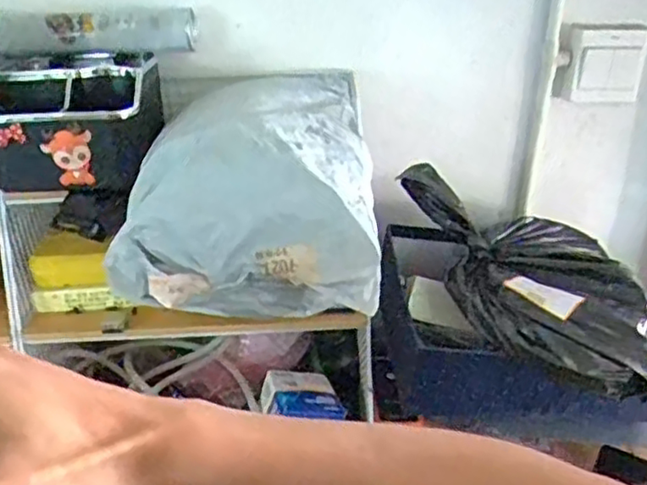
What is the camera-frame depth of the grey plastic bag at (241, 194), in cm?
69.2
